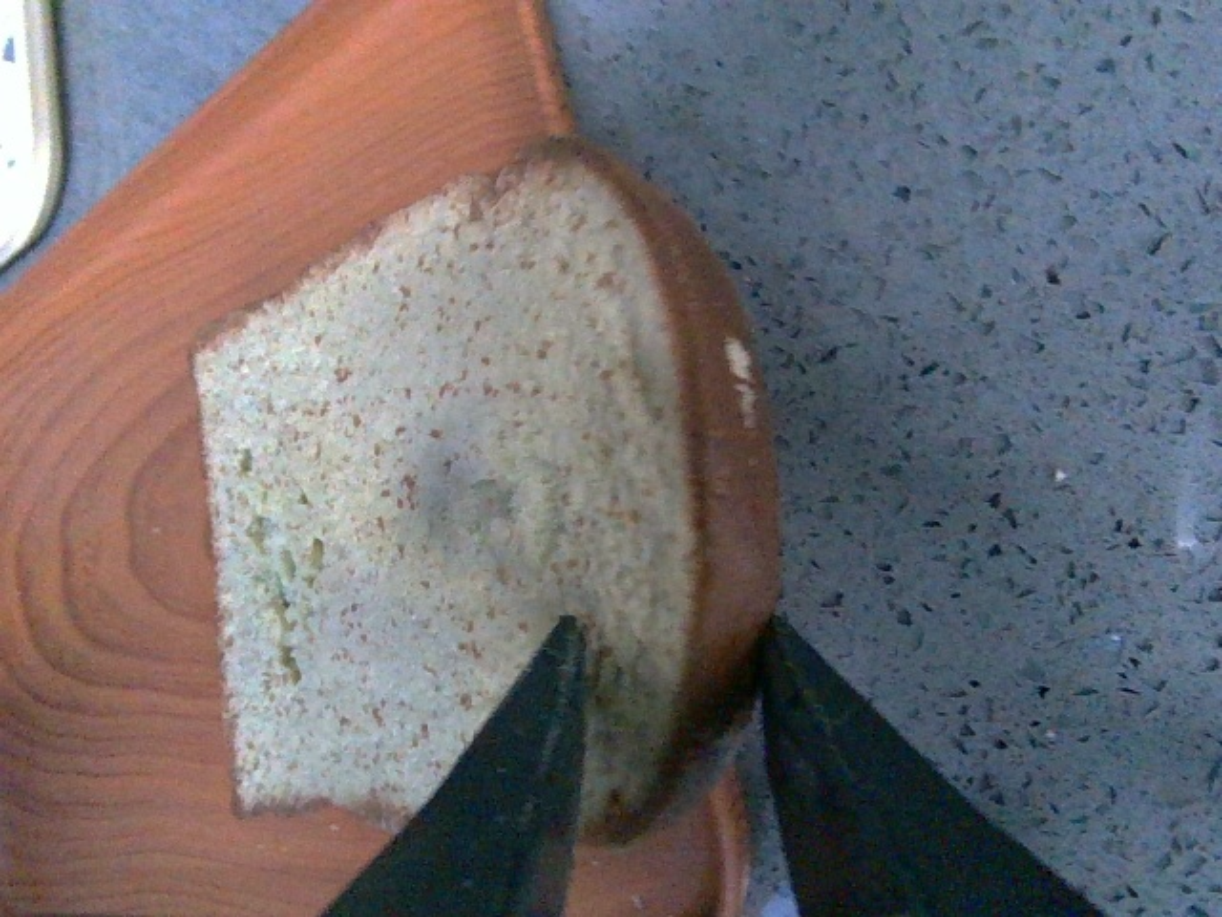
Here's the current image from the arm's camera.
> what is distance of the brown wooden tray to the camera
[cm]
23.2
